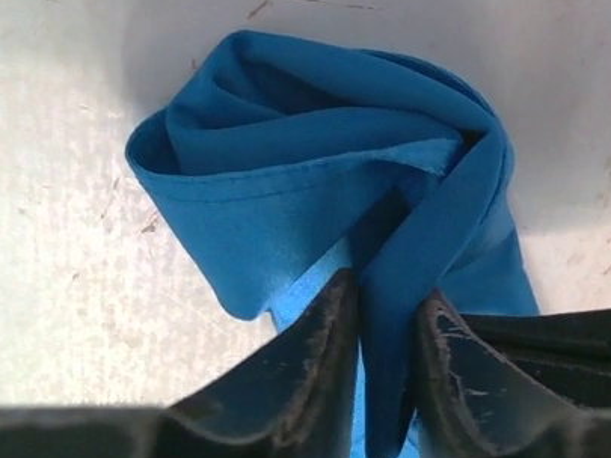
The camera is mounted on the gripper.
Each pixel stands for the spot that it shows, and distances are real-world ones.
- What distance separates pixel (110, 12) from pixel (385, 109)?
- 6.3 centimeters.
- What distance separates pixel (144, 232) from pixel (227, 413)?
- 11.1 centimeters.
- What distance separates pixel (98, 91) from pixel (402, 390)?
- 9.5 centimeters.
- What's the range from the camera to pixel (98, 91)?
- 15.4 centimeters.
